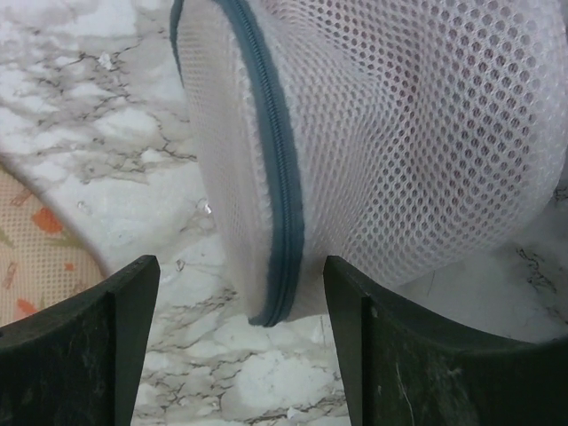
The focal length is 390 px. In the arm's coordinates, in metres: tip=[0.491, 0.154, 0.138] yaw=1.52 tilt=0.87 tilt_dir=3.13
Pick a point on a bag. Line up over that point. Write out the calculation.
Bag: at (380, 106)
Going straight down, the gripper lands at: (239, 262)
Error right in the image: about 0.054 m
Error up in the image: about 0.059 m
Image right, in the arm's axes = (cos(yaw), sin(yaw)) = (cos(1.52), sin(1.52)) = (0.051, 0.999)
Image up, in the arm's axes = (-sin(yaw), cos(yaw)) = (-0.999, 0.051)
Move = error right * image right + error up * image up = 0.054 * (0.051, 0.999) + 0.059 * (-0.999, 0.051) = (-0.056, 0.057) m
Goal = tip + move = (0.491, 0.154) + (-0.056, 0.057) = (0.435, 0.211) m
Distance to move = sqrt((-0.056)^2 + 0.057^2) = 0.080 m
Lined up already (within 0.02 m)? 0.080 >= 0.02, so no
